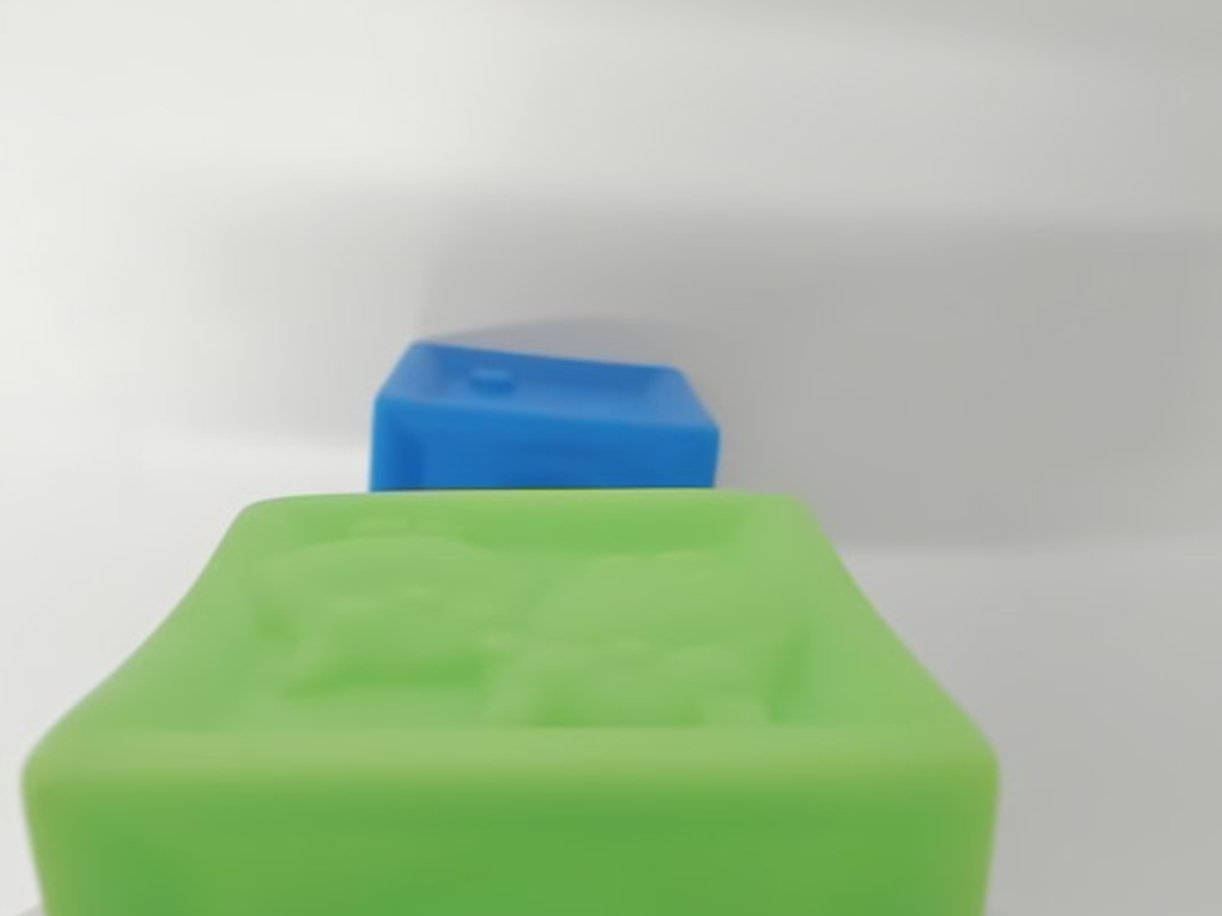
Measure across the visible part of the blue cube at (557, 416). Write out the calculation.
Actual size ≈ 5.4 cm
Edges: (375, 416), (708, 416)
Apparent size = 708 − 375 = 333 px
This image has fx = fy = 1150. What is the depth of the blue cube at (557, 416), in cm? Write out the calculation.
Distance from the camera = focal length × actual size / apparent size = 1150 × 5.4 / 333 = 18.6 cm
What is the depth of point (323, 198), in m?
0.218
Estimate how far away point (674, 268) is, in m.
0.221
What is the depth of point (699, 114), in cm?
21.3
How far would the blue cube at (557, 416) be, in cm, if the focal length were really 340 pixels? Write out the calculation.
Distance from the camera = focal length × actual size / apparent size = 340 × 5.4 / 333 = 5.5 cm
